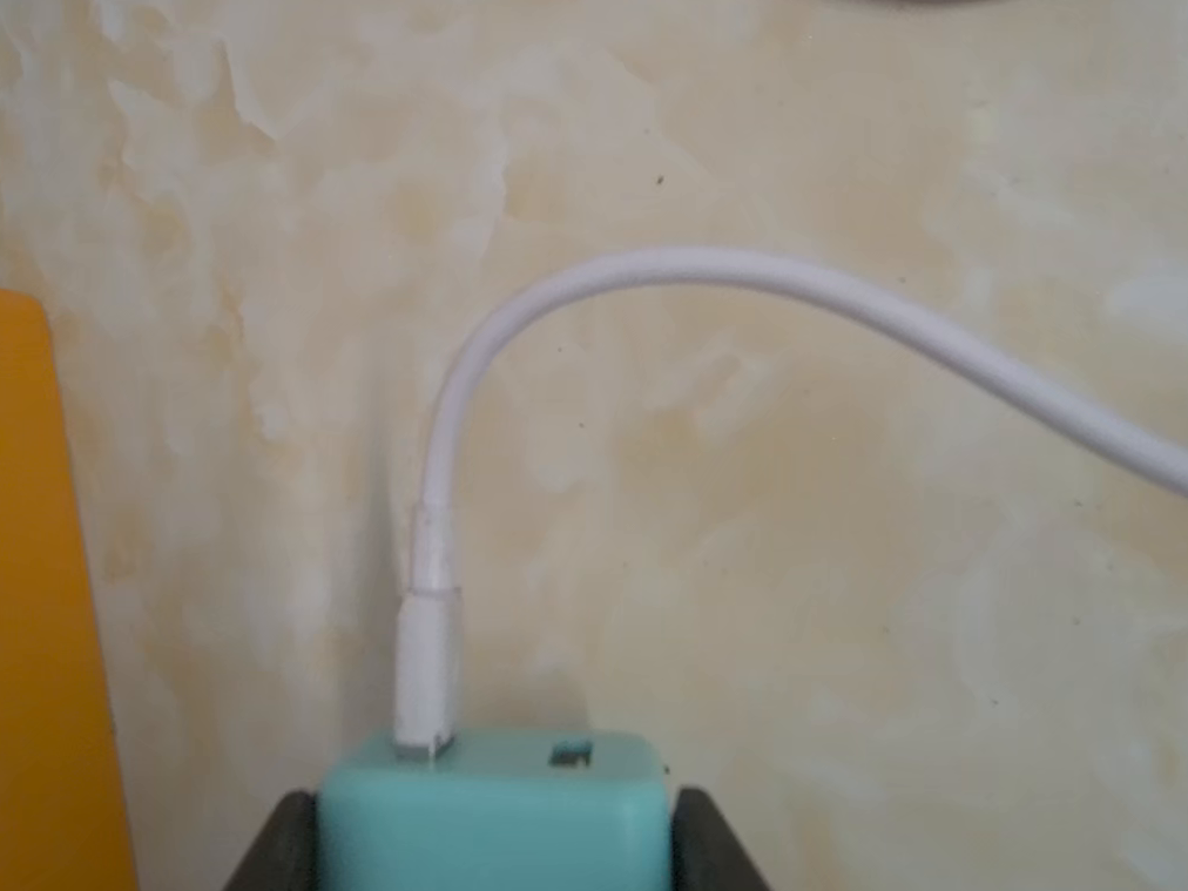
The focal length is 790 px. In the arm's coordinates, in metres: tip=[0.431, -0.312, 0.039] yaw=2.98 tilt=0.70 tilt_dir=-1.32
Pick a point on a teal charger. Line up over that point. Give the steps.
Teal charger: pixel (491, 856)
Where the gripper would land: (501, 838)
Error right in the picture ~ 0.006 m
Error up in the picture ~ 0.006 m (as if seen from straight overhead; perspective puts the point's pixel below the landing spot)
Picture right, in the arm's axes = (cos(yaw), sin(yaw)) = (cos(2.98), sin(2.98)) = (-0.987, 0.161)
Picture up, in the arm's axes = (-sin(yaw), cos(yaw)) = (-0.161, -0.987)
Move = error right * picture right + error up * picture up = 0.006 * (-0.987, 0.161) + 0.006 * (-0.161, -0.987) = (-0.007, -0.005) m
New position = tip + move = (0.431, -0.312) + (-0.007, -0.005) = (0.424, -0.317) m
Length of the move = sqrt((-0.007)**2 + (-0.005)**2) = 0.009 m
Lined up already (within 0.02 m)? 0.009 < 0.02, so yes
